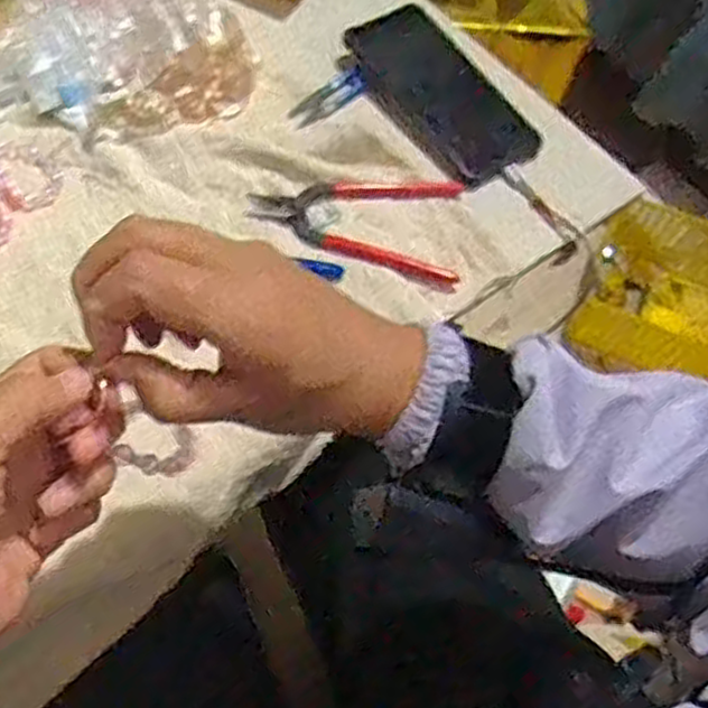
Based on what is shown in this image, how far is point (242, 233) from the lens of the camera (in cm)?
56.6

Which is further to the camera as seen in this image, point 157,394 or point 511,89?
point 511,89

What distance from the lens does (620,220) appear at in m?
1.252

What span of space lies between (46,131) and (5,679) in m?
0.370

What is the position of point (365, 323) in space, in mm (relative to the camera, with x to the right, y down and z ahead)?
(5, -13, 359)

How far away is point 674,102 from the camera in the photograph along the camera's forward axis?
129.5cm

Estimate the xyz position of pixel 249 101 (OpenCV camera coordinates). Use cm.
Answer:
(-7.8, -18.7, 62.6)

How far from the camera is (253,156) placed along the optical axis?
59.2 centimetres

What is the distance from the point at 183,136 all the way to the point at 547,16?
1.812ft

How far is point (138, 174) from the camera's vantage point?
1.888ft

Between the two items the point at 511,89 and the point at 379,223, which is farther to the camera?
the point at 511,89

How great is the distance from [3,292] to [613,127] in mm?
1178

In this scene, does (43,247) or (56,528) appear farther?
(43,247)

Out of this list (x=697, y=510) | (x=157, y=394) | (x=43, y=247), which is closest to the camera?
(x=157, y=394)

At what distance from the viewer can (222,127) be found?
60.9 cm

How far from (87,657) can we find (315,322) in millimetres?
252

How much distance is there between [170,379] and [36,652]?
221mm

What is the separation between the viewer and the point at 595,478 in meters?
0.350

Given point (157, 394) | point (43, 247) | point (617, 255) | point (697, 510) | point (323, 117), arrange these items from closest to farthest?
point (157, 394) < point (697, 510) < point (43, 247) < point (323, 117) < point (617, 255)

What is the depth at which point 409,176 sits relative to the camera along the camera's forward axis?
0.613m

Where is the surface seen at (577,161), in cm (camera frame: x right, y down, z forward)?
(16.7, -14.4, 65.6)

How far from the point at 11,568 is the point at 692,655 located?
285mm

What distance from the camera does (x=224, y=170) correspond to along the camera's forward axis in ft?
1.925
